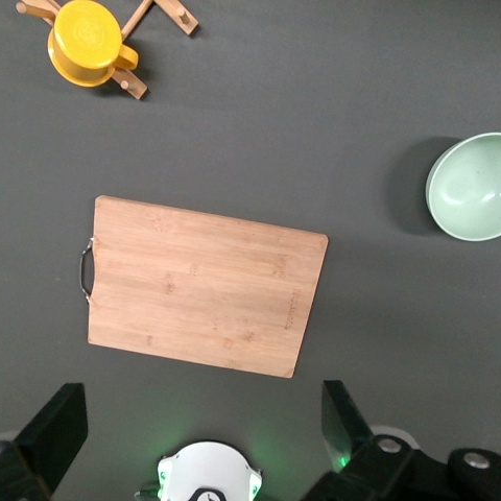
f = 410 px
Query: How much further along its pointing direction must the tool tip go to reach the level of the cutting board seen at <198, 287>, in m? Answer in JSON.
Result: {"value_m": 0.435}
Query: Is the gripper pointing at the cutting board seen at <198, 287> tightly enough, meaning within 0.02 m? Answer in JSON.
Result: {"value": false}
